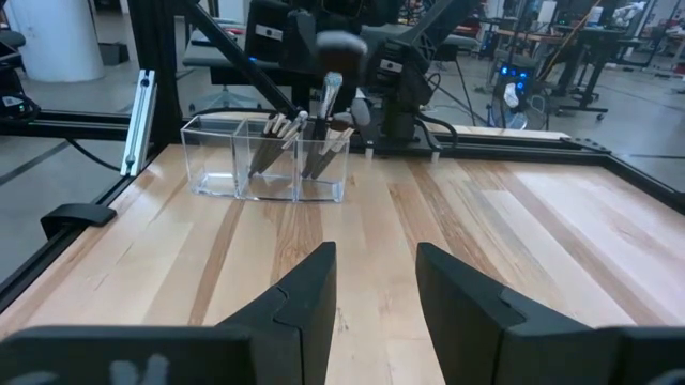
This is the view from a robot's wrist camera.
whether pixel (92,261) is farther from the viewer than pixel (517,76)
Yes or no?
=> no
whether pixel (67,82) is farther from the viewer than pixel (329,47)
Yes or no?
=> yes
whether pixel (454,198) is farther from the viewer than pixel (223,264)
Yes or no?
=> yes
Say whether pixel (551,231) is located less than 700 millimetres from the camera that shot this. Yes or no?
=> yes
